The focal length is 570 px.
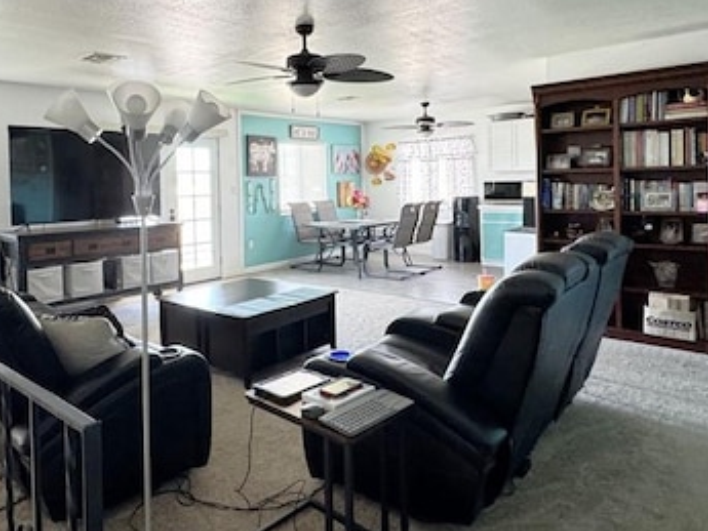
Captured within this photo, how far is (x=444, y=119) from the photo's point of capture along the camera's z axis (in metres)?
9.44

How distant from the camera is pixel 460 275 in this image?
8053 millimetres

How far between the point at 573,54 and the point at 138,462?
475cm

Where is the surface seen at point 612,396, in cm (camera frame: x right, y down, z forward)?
(148, 74, 380)

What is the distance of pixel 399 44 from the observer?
14.4ft

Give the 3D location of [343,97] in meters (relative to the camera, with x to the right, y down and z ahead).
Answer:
(-0.15, -2.10, 6.91)

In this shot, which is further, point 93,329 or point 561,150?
point 561,150

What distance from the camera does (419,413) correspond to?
7.35 feet

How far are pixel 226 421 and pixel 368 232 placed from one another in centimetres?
537

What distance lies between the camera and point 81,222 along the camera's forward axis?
5772 mm

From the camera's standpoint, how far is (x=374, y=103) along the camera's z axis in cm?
779

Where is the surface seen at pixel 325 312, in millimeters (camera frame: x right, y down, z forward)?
(-244, 326, 4330)

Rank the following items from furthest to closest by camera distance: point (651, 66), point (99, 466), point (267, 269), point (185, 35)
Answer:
point (267, 269)
point (651, 66)
point (185, 35)
point (99, 466)

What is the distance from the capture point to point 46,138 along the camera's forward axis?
5254 mm

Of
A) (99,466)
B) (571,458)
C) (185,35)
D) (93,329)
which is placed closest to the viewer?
(99,466)

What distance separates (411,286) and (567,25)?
3697 mm

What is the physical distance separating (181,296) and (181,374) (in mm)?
1761

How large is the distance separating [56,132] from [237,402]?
11.9 feet

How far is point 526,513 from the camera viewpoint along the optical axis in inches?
99.8

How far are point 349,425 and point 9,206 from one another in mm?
4945

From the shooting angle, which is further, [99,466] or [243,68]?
[243,68]

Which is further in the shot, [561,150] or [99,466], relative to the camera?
[561,150]

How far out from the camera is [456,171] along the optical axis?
31.4 feet
